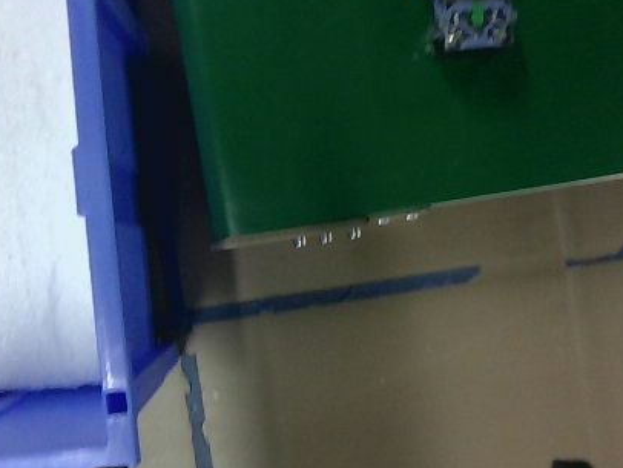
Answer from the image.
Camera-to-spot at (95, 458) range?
29.3 cm.
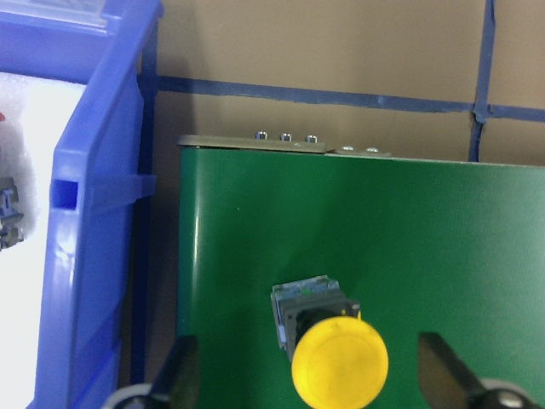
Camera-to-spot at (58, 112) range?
23.9 cm.
